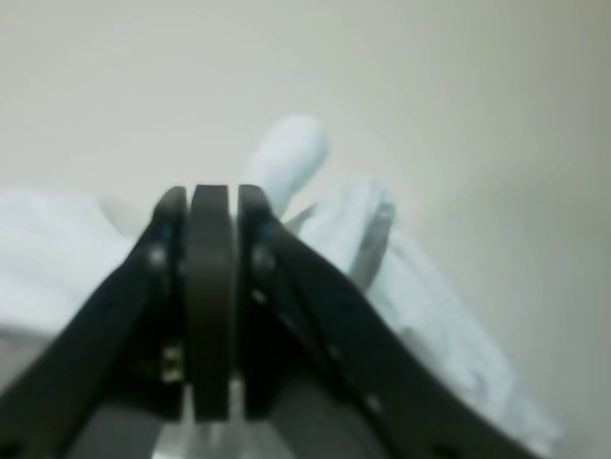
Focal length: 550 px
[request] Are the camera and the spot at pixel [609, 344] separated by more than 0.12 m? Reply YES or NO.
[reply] YES.
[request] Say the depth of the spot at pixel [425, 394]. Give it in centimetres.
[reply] Around 6.8 cm.
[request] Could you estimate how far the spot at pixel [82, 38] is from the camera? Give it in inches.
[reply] Around 12.1 in.
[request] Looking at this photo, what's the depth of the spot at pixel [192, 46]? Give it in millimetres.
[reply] Around 303 mm.
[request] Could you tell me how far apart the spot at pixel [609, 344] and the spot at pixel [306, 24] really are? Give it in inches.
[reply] Around 8.4 in.
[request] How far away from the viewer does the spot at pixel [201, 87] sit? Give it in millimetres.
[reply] Around 294 mm.
